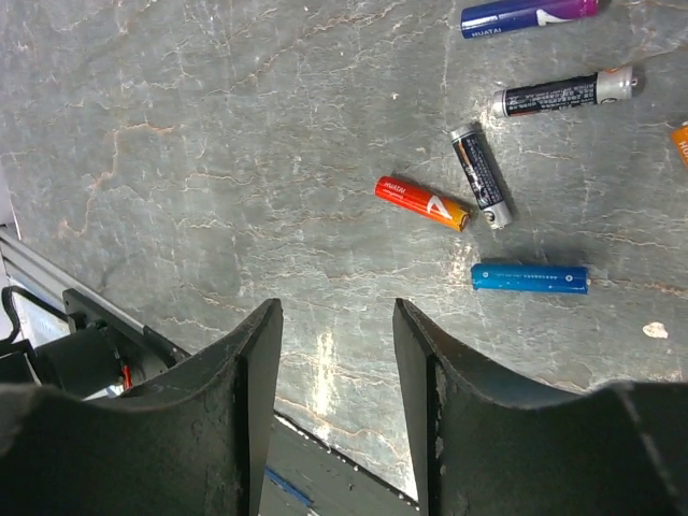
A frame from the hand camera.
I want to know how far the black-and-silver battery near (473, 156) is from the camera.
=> about 16.1 centimeters
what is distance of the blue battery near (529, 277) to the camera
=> about 16.2 centimeters
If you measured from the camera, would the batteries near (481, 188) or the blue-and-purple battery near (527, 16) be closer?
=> the blue-and-purple battery
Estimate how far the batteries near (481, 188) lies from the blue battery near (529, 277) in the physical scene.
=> about 3.9 centimeters
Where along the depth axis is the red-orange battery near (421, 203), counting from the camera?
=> about 17.9 centimeters
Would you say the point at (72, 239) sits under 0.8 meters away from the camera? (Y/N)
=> Y
